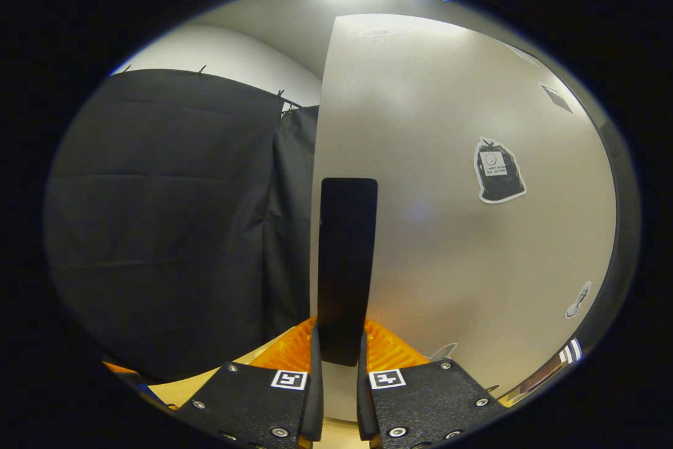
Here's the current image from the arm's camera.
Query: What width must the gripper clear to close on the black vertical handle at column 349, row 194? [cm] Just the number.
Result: 3.3
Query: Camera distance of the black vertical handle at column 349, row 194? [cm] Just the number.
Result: 11.6
